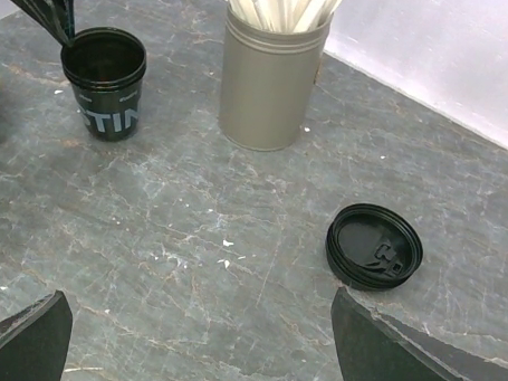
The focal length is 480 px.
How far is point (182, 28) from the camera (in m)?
0.714
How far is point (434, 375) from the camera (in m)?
0.084
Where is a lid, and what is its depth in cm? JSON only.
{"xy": [373, 244], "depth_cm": 48.8}
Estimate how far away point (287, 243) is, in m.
0.513
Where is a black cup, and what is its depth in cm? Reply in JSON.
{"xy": [104, 56], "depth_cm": 54.1}
